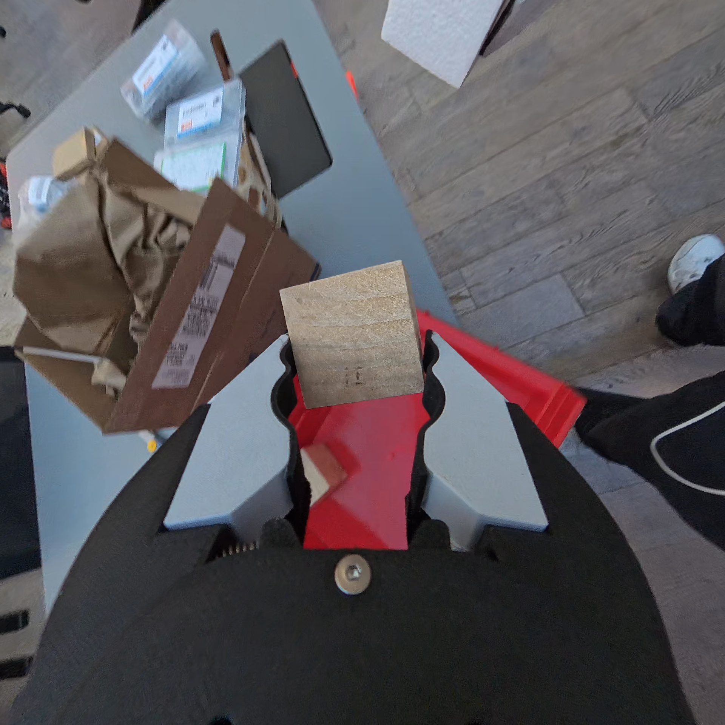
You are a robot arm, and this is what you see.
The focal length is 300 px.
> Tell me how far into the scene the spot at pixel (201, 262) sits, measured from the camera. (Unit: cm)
25.7 cm
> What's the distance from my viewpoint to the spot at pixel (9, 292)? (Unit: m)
2.010 m
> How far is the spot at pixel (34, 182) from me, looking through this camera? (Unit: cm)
58.1 cm
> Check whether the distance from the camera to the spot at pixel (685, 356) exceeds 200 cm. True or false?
false
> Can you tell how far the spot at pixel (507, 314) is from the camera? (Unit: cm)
103.7 cm
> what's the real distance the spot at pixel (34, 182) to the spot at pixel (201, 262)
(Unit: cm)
64.3 cm
